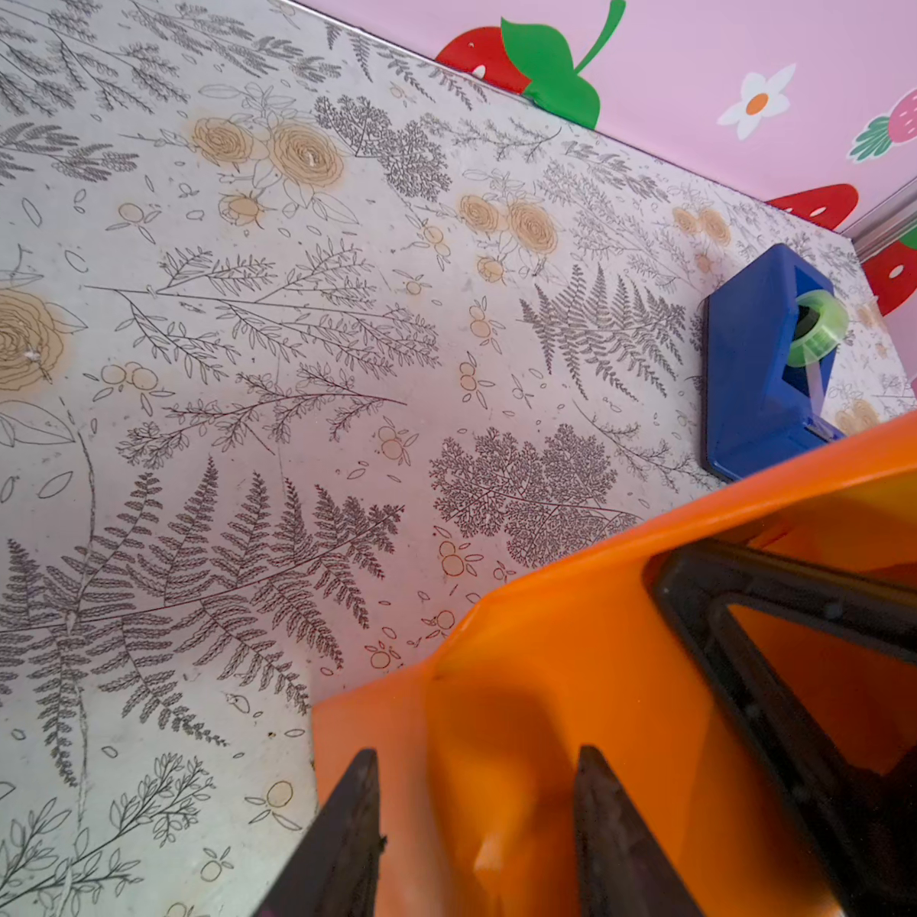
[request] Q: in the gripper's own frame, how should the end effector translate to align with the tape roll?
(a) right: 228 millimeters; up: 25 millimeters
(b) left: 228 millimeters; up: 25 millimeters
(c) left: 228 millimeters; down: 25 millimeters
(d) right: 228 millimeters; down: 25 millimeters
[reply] a
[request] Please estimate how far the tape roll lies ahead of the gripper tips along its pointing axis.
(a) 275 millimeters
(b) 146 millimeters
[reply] a
